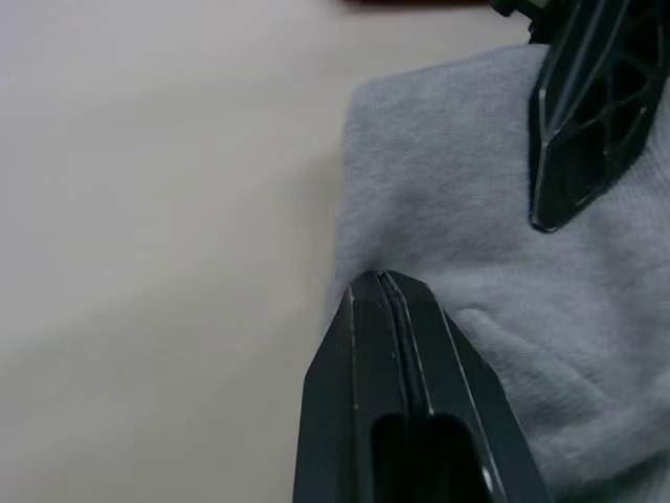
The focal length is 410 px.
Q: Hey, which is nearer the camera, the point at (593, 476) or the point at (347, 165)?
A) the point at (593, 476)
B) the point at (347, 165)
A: A
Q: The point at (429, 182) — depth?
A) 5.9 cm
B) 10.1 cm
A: B
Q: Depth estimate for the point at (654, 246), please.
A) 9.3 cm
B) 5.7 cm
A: A
